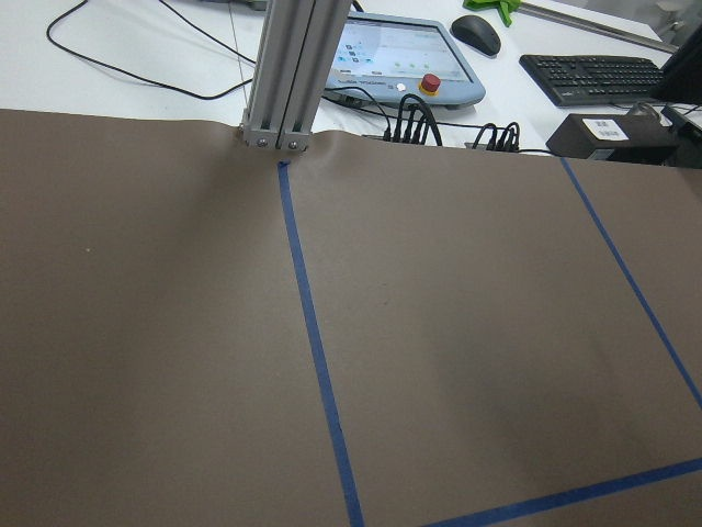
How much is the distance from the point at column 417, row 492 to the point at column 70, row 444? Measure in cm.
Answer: 24.2
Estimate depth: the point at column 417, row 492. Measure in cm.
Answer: 37.9
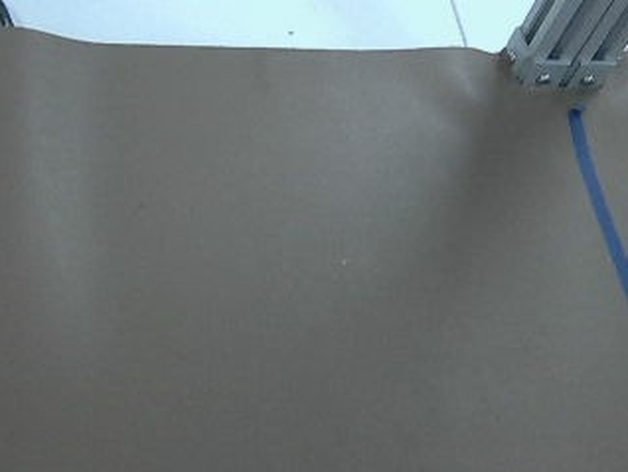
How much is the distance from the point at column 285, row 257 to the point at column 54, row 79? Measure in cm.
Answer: 17.0
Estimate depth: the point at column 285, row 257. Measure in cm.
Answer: 49.7
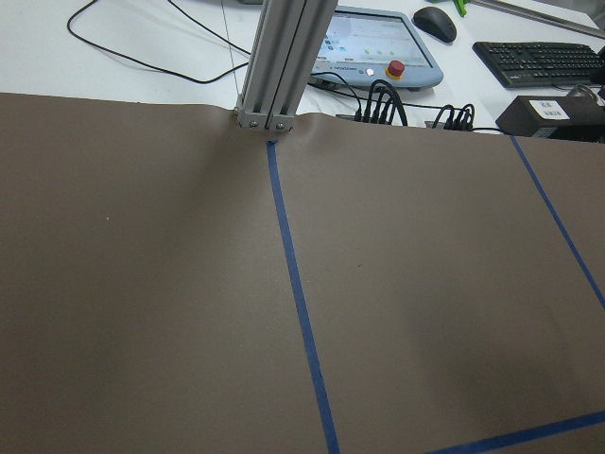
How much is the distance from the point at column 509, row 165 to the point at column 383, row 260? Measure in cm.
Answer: 29.6
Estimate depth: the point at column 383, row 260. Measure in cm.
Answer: 47.8
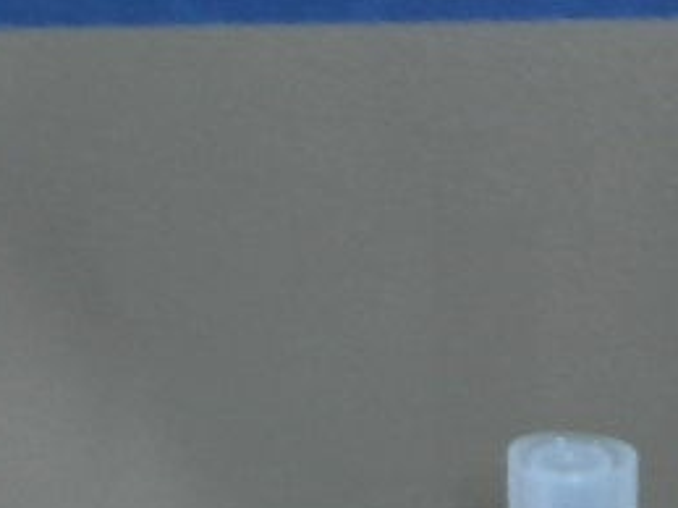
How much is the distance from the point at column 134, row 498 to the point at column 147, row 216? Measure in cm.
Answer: 4.6
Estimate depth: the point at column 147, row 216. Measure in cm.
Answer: 19.6
